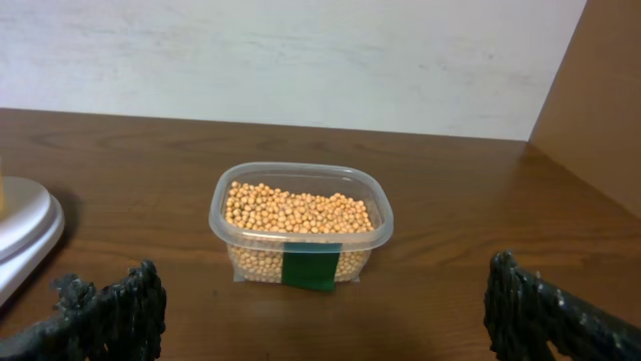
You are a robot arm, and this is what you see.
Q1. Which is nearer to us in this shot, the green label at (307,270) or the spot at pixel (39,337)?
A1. The spot at pixel (39,337), by the look of it.

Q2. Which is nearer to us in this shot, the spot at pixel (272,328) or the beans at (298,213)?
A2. The spot at pixel (272,328), by the look of it.

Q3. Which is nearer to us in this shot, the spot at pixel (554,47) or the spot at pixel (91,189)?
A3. The spot at pixel (91,189), by the look of it.

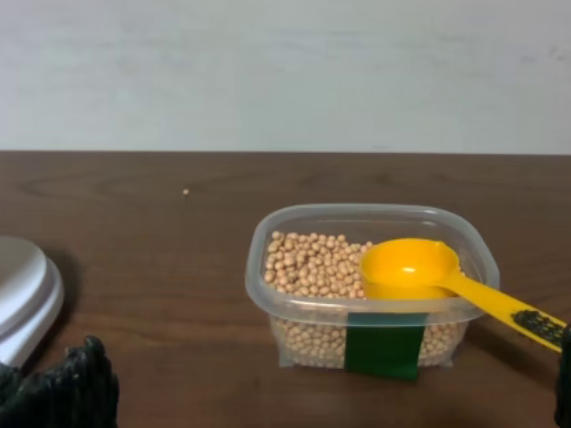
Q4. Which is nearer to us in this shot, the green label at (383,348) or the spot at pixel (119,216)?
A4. The green label at (383,348), by the look of it.

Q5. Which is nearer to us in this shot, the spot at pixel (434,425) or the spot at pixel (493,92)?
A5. The spot at pixel (434,425), by the look of it.

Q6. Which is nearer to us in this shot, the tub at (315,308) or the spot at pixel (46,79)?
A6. The tub at (315,308), by the look of it.

